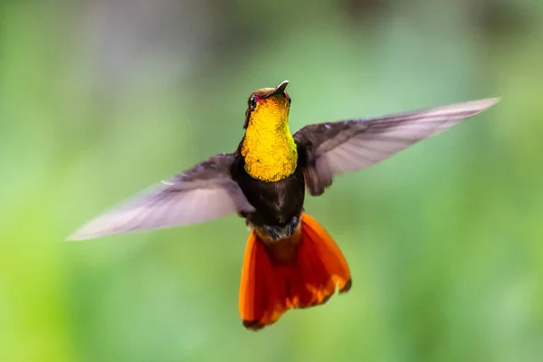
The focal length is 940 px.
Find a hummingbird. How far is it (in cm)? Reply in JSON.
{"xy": [278, 196], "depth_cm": 25.7}
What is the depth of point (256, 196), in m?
0.258
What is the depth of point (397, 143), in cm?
24.5
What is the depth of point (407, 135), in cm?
24.3
